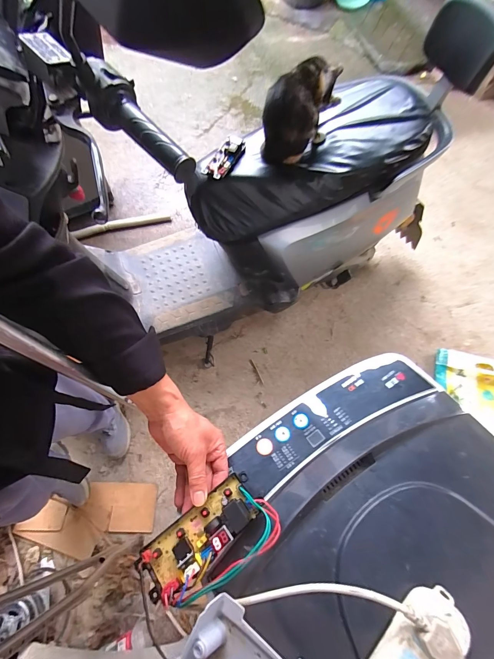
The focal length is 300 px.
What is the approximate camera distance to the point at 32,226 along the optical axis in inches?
11.35

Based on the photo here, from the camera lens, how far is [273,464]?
0.43m

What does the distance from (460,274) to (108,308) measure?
1683 millimetres

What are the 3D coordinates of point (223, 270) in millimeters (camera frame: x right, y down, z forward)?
(-85, -214, 1108)

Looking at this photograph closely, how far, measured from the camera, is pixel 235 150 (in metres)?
0.75

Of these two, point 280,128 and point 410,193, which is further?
point 410,193

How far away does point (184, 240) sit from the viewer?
1156mm

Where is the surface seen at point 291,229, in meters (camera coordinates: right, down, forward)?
(0.127, -0.283, 0.859)

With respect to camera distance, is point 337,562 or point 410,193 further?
point 410,193

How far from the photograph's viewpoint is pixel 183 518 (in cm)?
37.9

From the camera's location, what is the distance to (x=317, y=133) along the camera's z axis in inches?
30.71

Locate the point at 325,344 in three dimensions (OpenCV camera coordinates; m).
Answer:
(0.348, 0.065, 1.340)

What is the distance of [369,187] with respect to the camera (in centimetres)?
82.2

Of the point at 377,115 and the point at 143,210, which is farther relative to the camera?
the point at 143,210

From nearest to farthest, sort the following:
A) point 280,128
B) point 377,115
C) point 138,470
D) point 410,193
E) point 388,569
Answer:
1. point 388,569
2. point 280,128
3. point 377,115
4. point 410,193
5. point 138,470

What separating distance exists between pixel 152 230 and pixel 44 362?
143.5 cm

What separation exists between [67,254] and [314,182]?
65.4 cm

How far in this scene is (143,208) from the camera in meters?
1.65

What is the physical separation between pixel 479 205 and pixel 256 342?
152.2 centimetres

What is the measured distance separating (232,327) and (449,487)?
1039mm

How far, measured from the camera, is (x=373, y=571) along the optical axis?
1.150 ft

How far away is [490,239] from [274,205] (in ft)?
4.72

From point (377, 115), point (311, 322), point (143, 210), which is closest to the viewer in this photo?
point (377, 115)
